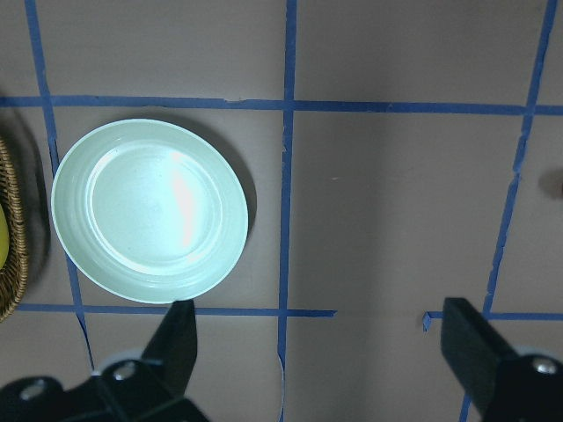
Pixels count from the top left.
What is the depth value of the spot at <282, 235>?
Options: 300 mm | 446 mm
446 mm
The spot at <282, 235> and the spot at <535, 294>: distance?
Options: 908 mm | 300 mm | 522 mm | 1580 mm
300 mm
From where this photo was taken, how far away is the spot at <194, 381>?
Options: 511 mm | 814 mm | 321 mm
511 mm
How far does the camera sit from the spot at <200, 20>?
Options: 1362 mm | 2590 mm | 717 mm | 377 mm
377 mm
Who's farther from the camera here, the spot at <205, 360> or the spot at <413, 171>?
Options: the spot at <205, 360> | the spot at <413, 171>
the spot at <205, 360>
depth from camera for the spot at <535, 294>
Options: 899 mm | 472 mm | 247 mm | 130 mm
472 mm
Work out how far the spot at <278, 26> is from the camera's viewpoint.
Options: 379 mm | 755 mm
379 mm
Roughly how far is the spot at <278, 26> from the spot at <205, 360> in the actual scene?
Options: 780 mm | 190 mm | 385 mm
385 mm
